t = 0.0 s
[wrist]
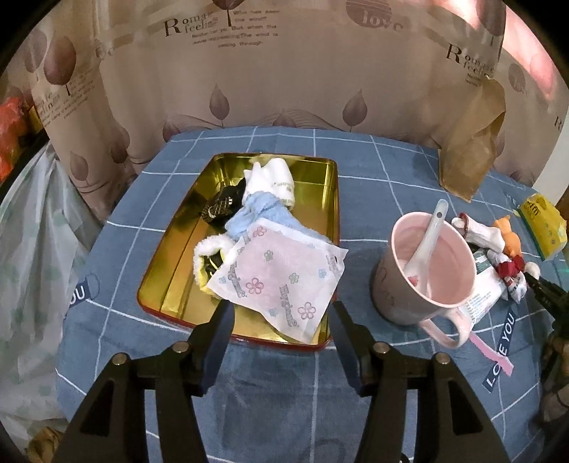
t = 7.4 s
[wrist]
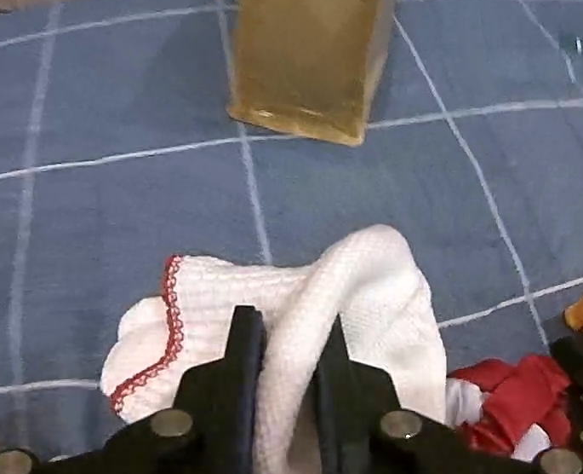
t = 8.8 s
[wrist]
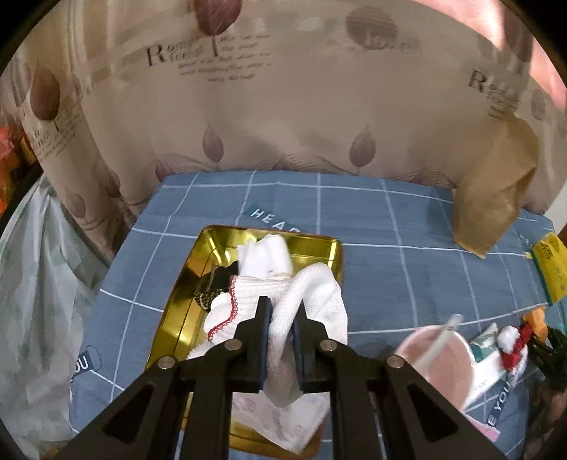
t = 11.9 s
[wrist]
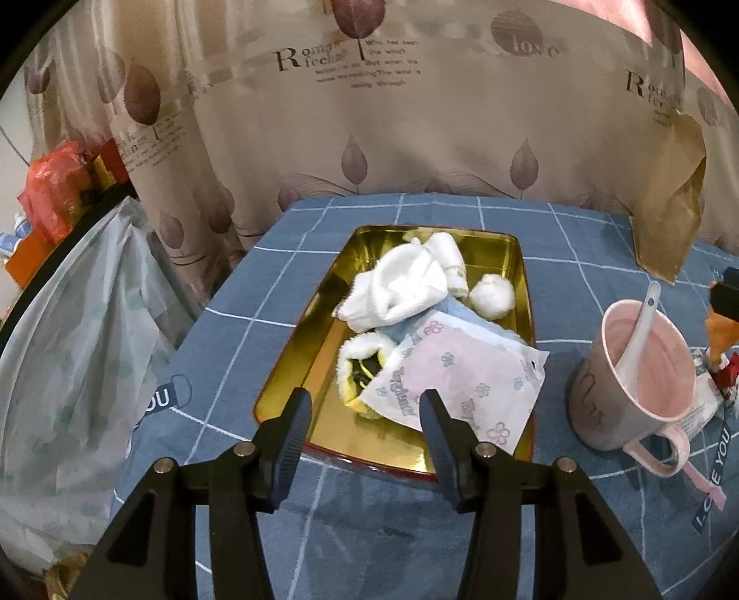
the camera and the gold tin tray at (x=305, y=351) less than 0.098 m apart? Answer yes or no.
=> no
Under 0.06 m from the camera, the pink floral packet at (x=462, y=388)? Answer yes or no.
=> no
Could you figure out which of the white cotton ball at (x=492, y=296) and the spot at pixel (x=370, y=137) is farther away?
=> It's the spot at pixel (x=370, y=137).
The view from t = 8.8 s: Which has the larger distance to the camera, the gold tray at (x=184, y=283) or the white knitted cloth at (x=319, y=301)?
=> Probably the gold tray.
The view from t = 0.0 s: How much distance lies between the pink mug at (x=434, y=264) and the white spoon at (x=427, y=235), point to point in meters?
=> The distance is about 0.040 m.
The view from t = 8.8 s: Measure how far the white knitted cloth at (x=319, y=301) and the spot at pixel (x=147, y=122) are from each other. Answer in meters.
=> 0.448 m or so.
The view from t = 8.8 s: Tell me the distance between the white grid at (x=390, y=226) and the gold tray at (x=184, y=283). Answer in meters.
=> Roughly 0.304 m in a straight line.
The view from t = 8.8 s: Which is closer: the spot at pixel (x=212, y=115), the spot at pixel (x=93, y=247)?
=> The spot at pixel (x=212, y=115), it seems.
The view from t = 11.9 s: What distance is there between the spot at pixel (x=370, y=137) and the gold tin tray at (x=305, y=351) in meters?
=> It comes to 0.352 m.
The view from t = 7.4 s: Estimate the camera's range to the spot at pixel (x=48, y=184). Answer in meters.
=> Maybe 0.265 m.
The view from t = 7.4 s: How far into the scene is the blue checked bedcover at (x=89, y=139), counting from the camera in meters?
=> 0.282 m or so.
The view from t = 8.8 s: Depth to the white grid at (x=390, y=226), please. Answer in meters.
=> Somewhere near 0.311 m.
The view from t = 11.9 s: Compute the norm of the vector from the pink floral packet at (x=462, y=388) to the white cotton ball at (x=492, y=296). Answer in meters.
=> Estimated: 0.107 m.
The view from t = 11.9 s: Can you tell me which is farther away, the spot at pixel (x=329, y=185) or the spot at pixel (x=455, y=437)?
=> The spot at pixel (x=329, y=185), it's more distant.
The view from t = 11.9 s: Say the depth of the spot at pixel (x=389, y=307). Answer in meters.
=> The spot at pixel (x=389, y=307) sits about 0.182 m away.
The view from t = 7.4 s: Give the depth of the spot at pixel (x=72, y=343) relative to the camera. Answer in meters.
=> I'd estimate 0.223 m.
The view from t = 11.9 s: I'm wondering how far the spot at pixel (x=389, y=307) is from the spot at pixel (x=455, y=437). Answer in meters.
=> Somewhere around 0.111 m.
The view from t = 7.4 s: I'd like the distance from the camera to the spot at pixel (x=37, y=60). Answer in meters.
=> About 0.312 m.
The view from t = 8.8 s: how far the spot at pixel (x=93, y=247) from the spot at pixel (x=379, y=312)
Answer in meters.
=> About 0.784 m, straight-line.
